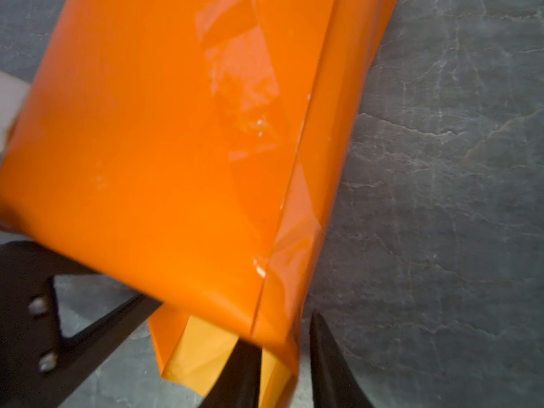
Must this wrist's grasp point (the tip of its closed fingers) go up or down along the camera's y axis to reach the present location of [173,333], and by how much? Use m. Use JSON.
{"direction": "down", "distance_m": 0.026}

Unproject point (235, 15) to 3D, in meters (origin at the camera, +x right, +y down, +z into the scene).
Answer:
(-0.011, -0.052, 0.067)

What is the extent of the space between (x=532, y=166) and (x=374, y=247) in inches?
3.60

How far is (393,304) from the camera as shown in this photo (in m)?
0.120

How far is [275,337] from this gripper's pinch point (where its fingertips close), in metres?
0.035

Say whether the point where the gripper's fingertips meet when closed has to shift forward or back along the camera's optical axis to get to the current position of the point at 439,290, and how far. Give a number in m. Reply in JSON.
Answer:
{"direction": "forward", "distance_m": 0.020}

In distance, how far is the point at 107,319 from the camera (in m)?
0.125

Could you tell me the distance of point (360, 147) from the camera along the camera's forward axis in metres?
0.139

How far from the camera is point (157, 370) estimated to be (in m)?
0.151

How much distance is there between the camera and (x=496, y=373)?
10.4 cm

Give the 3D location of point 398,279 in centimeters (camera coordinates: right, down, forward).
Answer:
(6.9, 3.8, 12.1)

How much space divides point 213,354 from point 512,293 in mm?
158

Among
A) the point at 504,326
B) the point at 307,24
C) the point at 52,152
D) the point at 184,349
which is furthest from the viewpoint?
the point at 184,349

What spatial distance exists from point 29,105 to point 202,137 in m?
0.075

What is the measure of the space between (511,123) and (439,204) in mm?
58

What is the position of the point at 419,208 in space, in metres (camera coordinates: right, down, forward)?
(0.083, 0.002, 0.124)

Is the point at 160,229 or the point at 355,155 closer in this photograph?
the point at 160,229

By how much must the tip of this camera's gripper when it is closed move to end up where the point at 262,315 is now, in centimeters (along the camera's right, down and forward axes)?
(-0.7, -1.9, -3.3)

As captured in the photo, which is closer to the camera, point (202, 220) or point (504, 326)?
point (202, 220)

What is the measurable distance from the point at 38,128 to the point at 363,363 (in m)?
0.170

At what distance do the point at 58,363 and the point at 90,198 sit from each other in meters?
0.081

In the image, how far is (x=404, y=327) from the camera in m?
0.117

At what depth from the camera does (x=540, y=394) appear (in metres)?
0.099

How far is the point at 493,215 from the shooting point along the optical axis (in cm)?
11.4

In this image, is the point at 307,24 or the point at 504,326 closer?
the point at 307,24

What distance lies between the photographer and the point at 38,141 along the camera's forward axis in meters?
0.085

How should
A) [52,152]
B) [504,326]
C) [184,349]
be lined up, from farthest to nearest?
[184,349], [504,326], [52,152]
